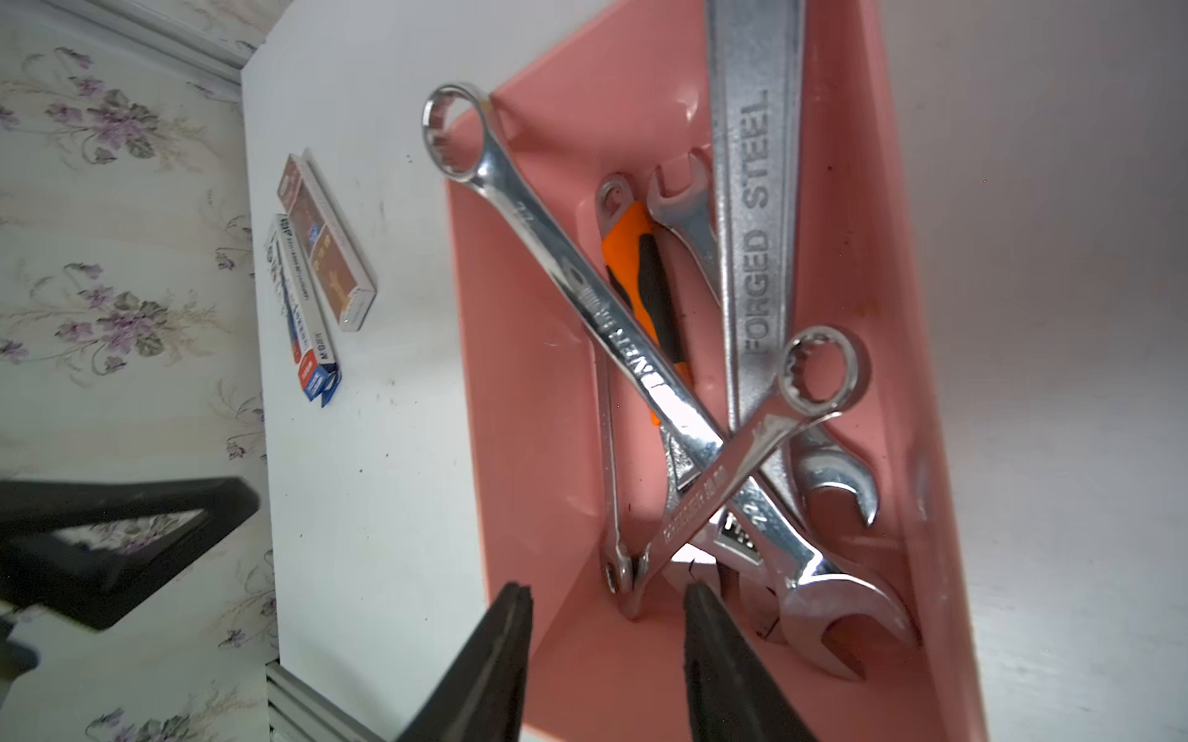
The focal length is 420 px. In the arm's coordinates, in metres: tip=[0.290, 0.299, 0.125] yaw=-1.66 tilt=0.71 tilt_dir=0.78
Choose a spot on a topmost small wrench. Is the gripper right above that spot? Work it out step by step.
Topmost small wrench: pixel (739, 475)
Where the gripper would land: (702, 512)
Error right in the picture: about 0.016 m
Error up in the picture: about 0.017 m
Picture right, in the arm's axes = (cos(yaw), sin(yaw)) = (cos(-1.66), sin(-1.66)) = (-0.089, -0.996)
Picture up, in the arm's axes = (-sin(yaw), cos(yaw)) = (0.996, -0.089)
Move = error right * picture right + error up * picture up = 0.016 * (-0.089, -0.996) + 0.017 * (0.996, -0.089) = (0.016, -0.017) m
Goal = tip + move = (0.290, 0.299) + (0.016, -0.017) = (0.306, 0.282) m
Length of the move = sqrt(0.016^2 + (-0.017)^2) = 0.023 m
Lined up (within 0.02 m)? 0.023 >= 0.02, so no
